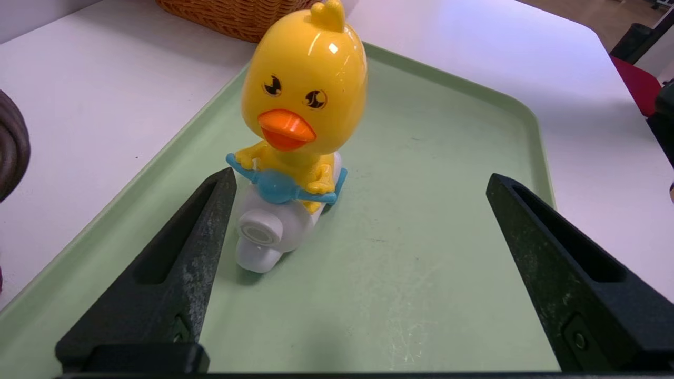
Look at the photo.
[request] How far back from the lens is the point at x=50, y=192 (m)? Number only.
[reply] 0.191
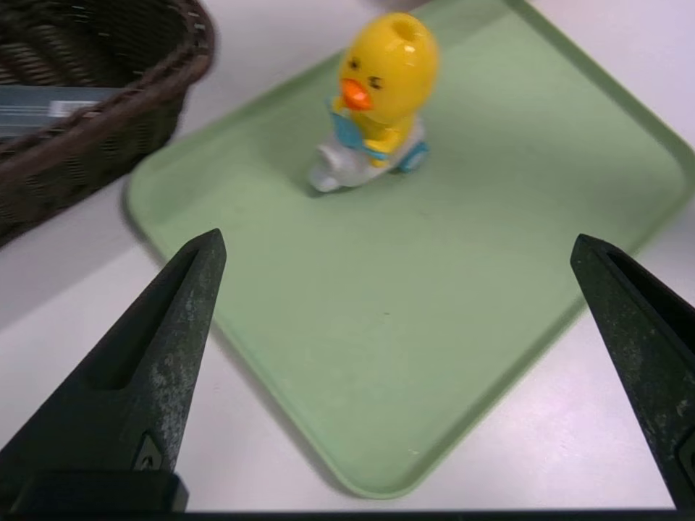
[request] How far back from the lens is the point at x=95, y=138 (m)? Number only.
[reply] 0.230
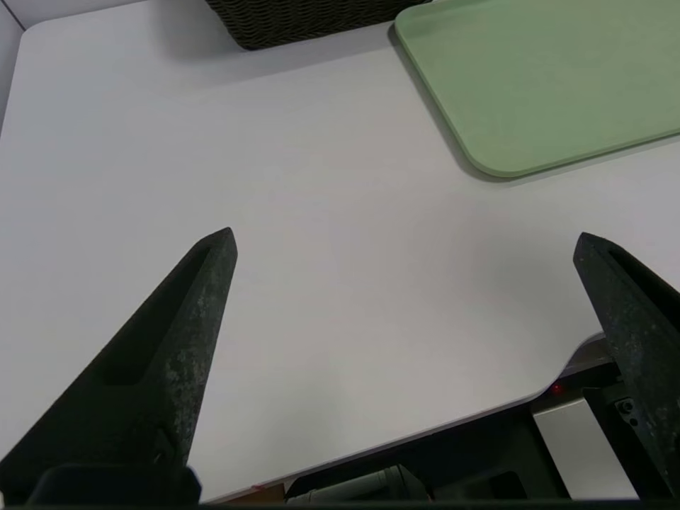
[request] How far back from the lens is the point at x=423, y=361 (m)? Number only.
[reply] 0.308
